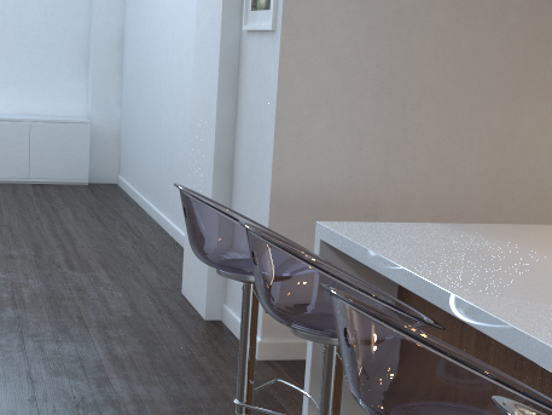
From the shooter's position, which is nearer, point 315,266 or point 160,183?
point 315,266

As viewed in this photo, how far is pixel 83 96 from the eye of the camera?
10599 mm

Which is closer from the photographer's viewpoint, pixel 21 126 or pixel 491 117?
pixel 491 117

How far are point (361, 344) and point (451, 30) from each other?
337 cm

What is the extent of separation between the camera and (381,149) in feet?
16.1

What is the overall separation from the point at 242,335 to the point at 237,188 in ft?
7.49

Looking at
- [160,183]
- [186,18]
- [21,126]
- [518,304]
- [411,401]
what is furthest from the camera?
[21,126]

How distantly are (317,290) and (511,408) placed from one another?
0.92 meters

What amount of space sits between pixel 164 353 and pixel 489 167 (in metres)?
1.73

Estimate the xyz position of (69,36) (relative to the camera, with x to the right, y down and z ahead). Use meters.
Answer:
(-2.04, -1.68, 10.47)

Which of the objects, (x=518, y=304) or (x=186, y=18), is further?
(x=186, y=18)

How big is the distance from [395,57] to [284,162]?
682mm

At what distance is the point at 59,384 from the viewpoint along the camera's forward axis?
434 centimetres

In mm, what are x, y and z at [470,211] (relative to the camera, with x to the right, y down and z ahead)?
(897, 19, 5090)

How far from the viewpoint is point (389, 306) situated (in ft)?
7.45

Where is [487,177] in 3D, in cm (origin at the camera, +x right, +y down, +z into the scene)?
(97, -14, 509)

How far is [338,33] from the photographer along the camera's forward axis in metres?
4.77

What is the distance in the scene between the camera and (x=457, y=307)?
2.55 m

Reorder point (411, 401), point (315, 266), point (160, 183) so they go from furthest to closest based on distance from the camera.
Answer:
1. point (160, 183)
2. point (315, 266)
3. point (411, 401)

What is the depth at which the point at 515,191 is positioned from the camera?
514 cm

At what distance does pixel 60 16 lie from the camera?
10414mm

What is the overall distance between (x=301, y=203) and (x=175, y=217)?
121 inches

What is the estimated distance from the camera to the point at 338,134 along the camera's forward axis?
15.9 ft
